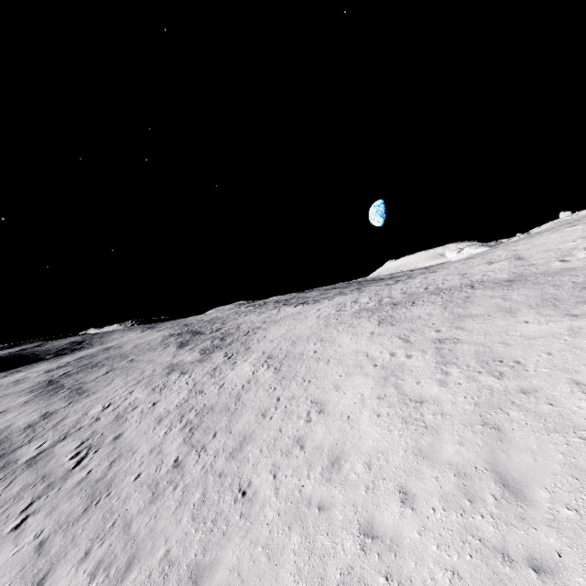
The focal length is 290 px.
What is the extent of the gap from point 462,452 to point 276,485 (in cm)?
496

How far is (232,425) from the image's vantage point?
41.4ft

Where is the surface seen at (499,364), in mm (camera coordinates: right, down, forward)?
(6419, 2235, 9109)

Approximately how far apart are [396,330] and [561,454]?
399 inches

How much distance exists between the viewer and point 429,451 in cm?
719

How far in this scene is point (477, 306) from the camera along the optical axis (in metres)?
14.1

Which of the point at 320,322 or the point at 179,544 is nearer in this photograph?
the point at 179,544

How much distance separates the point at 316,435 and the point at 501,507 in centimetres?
538

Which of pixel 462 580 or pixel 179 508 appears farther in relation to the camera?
pixel 179 508

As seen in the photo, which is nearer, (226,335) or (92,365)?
(226,335)

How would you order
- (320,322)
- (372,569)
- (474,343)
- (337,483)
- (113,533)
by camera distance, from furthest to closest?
(320,322)
(474,343)
(113,533)
(337,483)
(372,569)

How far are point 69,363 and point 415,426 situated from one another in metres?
53.8

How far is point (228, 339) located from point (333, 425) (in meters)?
23.9

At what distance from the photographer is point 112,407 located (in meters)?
20.1

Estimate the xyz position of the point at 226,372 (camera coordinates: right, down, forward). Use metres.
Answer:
(-4.56, 5.44, 20.11)

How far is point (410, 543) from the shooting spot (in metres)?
5.48

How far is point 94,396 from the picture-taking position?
23844 millimetres

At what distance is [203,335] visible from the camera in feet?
133

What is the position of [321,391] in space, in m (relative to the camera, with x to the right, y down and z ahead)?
(1.23, 4.19, 12.46)

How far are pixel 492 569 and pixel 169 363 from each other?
28.0 metres

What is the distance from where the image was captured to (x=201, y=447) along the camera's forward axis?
11812mm

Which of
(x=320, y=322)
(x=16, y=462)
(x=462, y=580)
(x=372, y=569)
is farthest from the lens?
(x=320, y=322)

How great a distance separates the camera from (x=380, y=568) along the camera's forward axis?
5328 millimetres
